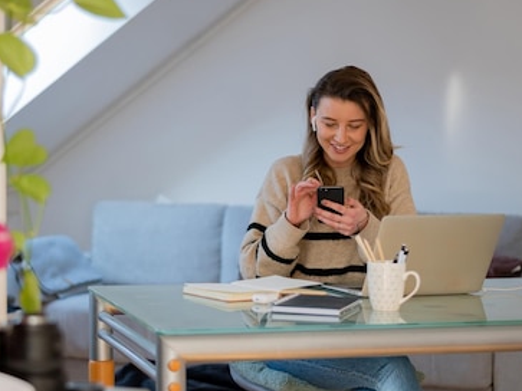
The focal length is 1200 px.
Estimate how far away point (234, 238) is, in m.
4.89
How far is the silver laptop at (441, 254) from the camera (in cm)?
253.7
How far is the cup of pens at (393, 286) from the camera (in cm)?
233.8
